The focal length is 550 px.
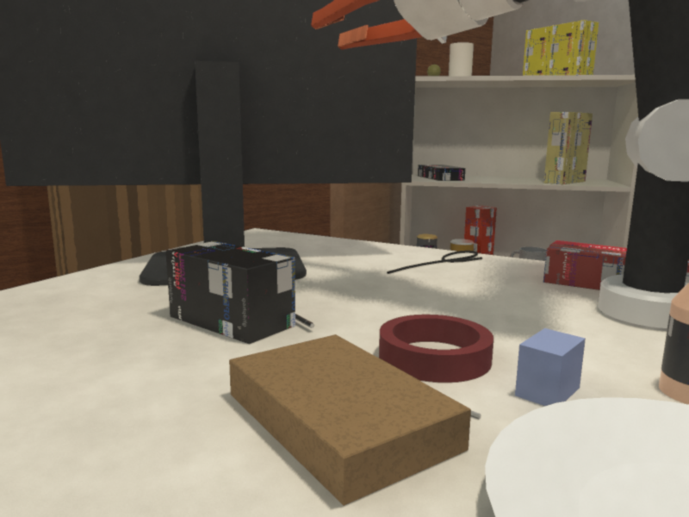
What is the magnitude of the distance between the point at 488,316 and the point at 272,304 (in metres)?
0.238

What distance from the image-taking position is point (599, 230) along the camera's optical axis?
1.846 metres

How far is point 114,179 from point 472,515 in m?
0.634

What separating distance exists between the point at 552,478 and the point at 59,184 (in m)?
0.684

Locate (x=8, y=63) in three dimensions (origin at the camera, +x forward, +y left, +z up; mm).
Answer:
(686, 418, 243)

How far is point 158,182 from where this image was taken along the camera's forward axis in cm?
75.2

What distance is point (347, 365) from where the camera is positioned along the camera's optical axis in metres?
0.401

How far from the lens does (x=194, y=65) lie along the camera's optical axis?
727mm

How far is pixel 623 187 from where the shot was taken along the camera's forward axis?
1.559 m

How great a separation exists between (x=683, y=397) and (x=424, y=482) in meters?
0.230

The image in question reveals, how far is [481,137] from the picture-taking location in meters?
1.854

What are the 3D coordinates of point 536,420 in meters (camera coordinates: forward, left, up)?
(0.348, -0.121, -0.102)

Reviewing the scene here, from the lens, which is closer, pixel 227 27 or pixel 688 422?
pixel 688 422

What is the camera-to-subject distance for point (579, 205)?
1.841 meters

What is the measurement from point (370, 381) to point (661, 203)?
37.7 centimetres

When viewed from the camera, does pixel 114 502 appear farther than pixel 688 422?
No

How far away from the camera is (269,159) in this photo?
2.536 ft

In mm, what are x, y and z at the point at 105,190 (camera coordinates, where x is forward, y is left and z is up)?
(2182, 946, 268)

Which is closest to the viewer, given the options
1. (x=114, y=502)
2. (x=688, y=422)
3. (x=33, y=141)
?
(x=114, y=502)

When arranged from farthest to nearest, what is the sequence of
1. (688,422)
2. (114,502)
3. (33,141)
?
(33,141) > (688,422) > (114,502)

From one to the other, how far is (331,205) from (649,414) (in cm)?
130.1

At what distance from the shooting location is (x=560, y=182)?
161.7 cm
